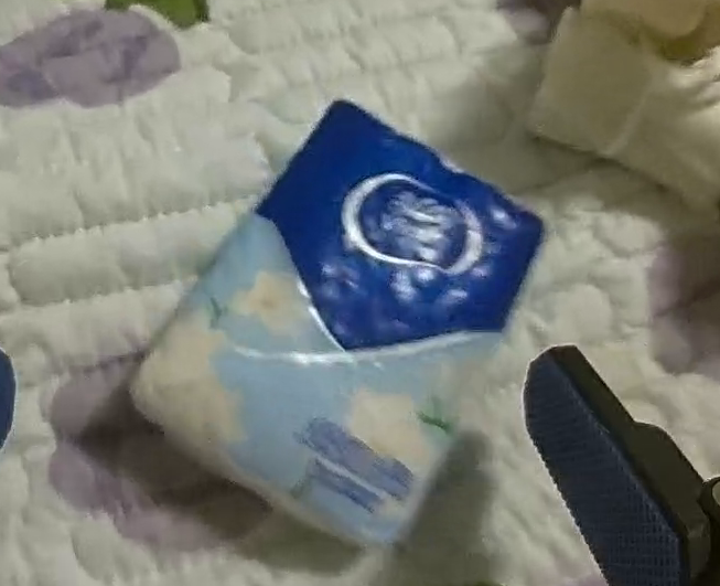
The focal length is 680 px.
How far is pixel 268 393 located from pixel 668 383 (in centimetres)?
9.0

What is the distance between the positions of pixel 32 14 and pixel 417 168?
0.368ft

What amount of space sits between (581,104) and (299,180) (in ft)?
0.239

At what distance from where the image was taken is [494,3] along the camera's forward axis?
178 mm

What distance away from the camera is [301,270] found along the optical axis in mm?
114

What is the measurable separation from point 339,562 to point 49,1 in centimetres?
15.4

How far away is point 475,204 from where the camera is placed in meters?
0.127

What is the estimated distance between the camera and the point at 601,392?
101mm

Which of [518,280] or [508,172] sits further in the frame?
[508,172]

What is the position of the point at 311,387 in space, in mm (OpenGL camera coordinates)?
(-7, -15, -108)

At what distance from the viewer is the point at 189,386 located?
4.20 inches

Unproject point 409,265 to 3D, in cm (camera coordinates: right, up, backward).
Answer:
(0.9, 0.5, -11.9)

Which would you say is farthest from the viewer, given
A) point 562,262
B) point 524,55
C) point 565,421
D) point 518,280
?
point 524,55

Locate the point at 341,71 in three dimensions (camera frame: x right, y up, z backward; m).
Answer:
(-0.004, 0.054, -0.160)

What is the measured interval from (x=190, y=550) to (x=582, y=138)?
123mm

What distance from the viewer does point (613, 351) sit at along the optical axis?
0.143m

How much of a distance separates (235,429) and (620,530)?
0.198 ft

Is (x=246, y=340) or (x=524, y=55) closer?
(x=246, y=340)

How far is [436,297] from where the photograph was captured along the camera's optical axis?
0.118 m

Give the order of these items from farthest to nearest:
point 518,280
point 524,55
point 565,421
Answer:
point 524,55, point 518,280, point 565,421

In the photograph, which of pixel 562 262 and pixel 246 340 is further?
pixel 562 262

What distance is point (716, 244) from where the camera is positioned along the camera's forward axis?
155 mm

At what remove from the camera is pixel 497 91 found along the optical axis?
16.5 cm
